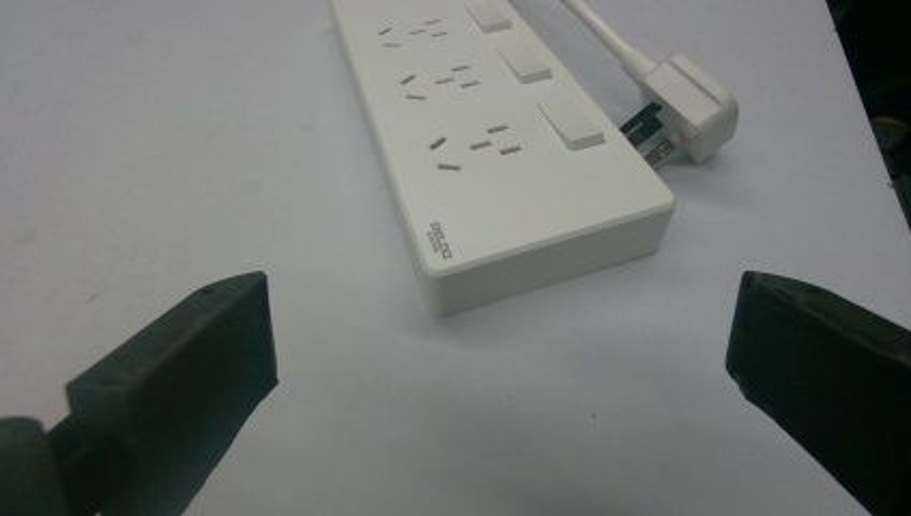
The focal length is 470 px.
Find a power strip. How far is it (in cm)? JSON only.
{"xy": [533, 201], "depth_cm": 15.3}
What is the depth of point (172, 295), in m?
0.166
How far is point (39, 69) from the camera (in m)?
0.264
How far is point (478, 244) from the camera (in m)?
0.144
